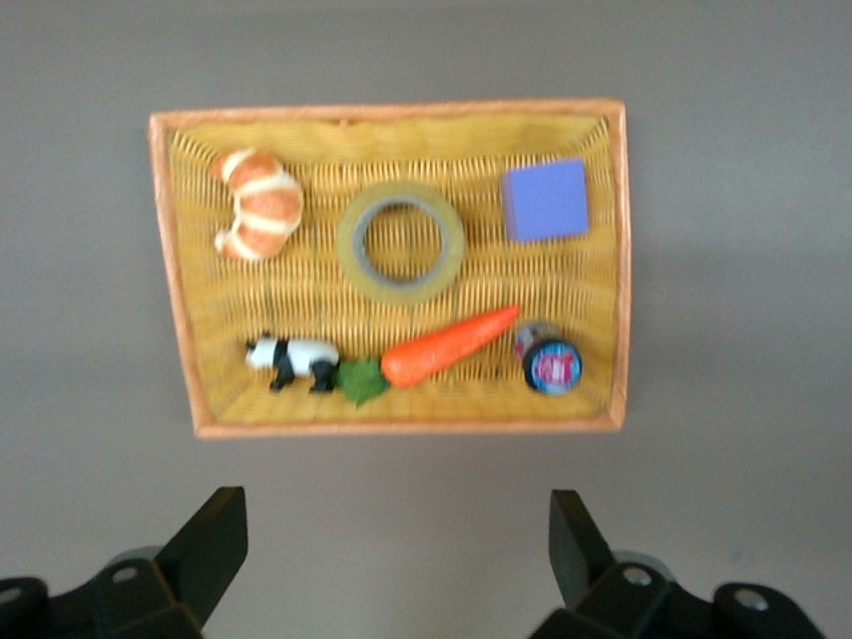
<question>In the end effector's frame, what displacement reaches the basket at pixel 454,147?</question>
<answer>The basket at pixel 454,147 is 1.2 inches to the right, 7.7 inches up and 12.6 inches forward.</answer>
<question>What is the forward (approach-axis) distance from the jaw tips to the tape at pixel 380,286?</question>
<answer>11.9 inches along the approach axis.</answer>
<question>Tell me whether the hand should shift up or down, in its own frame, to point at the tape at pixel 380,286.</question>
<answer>In the end effector's frame, pointing straight at the tape at pixel 380,286 requires the gripper to move up.</answer>
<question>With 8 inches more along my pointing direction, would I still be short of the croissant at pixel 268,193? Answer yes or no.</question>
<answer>Yes</answer>
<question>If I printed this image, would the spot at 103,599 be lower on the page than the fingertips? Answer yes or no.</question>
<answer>Yes.</answer>
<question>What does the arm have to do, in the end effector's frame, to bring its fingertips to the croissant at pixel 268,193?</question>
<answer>The hand-frame displacement from the fingertips to the croissant at pixel 268,193 is 5.1 inches to the left, 5.9 inches up and 11.6 inches forward.</answer>
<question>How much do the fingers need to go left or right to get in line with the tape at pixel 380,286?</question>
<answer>For the tape at pixel 380,286: 1.4 inches to the left.</answer>
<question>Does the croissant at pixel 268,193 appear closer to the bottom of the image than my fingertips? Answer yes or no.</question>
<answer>No.</answer>
